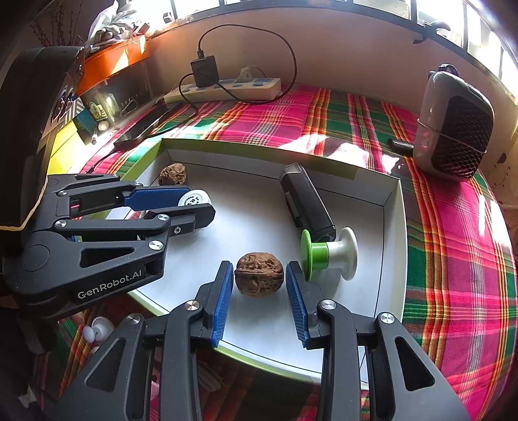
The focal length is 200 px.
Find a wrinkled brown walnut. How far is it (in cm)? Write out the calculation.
Pixel: (259, 274)
Opposite edges: (234, 274), (283, 274)
Span in the image = 283 - 234 = 49 px
Real span ~ 2.8 cm
Distance = focal length * real span / span in the image = 200 * 2.8 / 49 = 11.4 cm
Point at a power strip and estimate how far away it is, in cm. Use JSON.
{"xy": [259, 88], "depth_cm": 29.7}
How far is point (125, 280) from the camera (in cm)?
6.9
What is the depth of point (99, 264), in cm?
6.1
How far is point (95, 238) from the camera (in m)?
0.074
